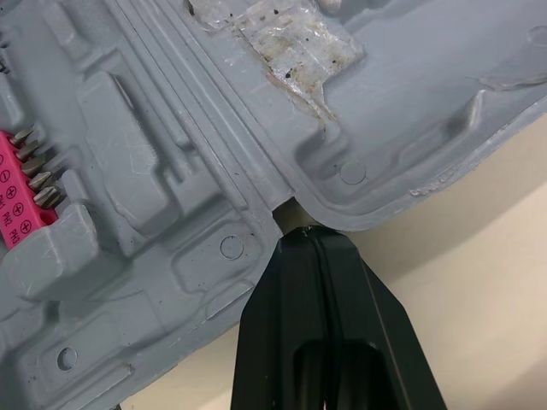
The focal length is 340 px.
**Question:** What is the distance between the camera and point (433,106)? Report lengths in centimeters. Reply in plain English.
**Answer:** About 10.3 cm.

**Question:** Which is farther from the spot the photo was taken from, point (497,309) or point (167,43)? Reply in plain English.
**Answer:** Point (167,43) sits farther back.

**Question:** I need the actual distance from point (406,55) to point (283,31), not the on-screen one. Report lengths in centimeters. Reply in plain English.
**Answer:** Close to 4.4 cm.

**Question:** Say which is more distant from the camera: point (406,55) or point (340,260). Reply in plain English.
**Answer:** Point (406,55) is the more distant one.

**Question:** Taking depth into account, what's the distance between point (340,260) and point (433,106)? Report lengths in centimeters. Reply in plain English.
**Answer:** About 6.1 cm.

**Question:** How much farther than point (476,276) is point (283,31) from the camera? Report lengths in centimeters. Reply in plain English.
**Answer:** 2.3 cm behind.

**Question:** Length of the straight line joining point (476,276) and point (167,43)? Report lengths in centimeters. Reply in plain English.
**Answer:** I get 12.8 cm.

